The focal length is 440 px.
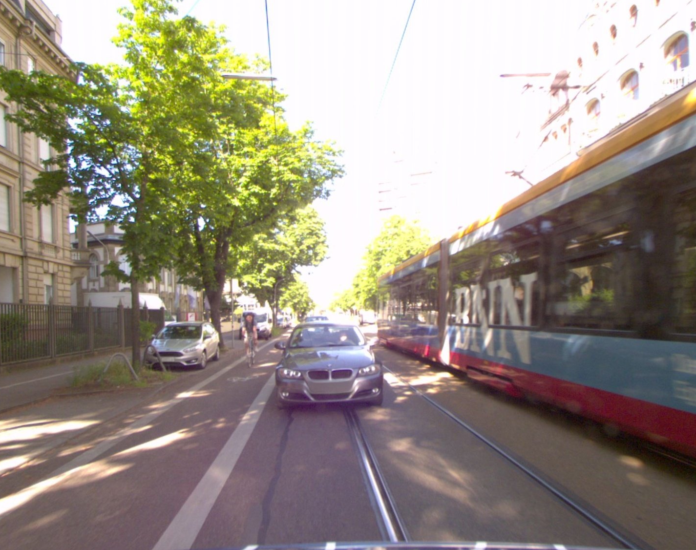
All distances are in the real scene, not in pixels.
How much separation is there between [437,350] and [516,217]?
479cm

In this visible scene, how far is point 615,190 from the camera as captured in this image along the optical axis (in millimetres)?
4569

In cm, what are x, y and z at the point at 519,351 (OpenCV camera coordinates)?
(248, 113, 642)

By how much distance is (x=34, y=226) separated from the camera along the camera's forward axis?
22702 millimetres

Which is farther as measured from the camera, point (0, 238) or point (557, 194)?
point (0, 238)

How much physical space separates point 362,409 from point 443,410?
1.40 m

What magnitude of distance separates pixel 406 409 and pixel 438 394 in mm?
1513

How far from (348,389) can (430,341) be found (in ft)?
17.7

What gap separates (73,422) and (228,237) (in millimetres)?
12074

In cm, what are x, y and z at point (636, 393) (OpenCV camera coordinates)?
(264, 110, 408)

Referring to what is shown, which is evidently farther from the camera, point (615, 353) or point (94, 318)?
point (94, 318)

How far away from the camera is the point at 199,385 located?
11178 mm

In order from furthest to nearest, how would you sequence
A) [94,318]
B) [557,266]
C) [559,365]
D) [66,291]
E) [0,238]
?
[66,291]
[0,238]
[94,318]
[557,266]
[559,365]

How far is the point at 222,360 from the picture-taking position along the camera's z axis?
16875 millimetres

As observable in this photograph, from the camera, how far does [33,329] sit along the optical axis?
13.0m

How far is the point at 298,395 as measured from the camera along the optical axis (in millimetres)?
6405

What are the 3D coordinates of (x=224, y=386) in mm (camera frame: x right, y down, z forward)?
(-3102, 2822, 10889)

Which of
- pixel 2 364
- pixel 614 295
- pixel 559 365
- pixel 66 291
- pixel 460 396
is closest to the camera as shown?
pixel 614 295

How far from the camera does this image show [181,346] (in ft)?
43.3

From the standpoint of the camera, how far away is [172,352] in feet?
41.9

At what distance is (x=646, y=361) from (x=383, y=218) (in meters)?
61.9

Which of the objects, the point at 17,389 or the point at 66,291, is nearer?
the point at 17,389

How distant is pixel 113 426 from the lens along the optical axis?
706 cm
